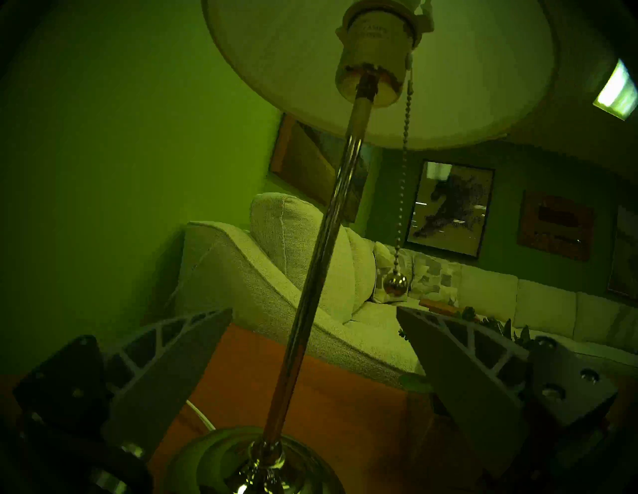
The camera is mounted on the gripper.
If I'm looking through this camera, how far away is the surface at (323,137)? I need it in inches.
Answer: About 49.7in
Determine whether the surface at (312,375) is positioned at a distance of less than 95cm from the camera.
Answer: Yes
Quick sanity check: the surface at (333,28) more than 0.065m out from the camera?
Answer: Yes
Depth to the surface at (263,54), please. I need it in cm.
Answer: About 17.4cm
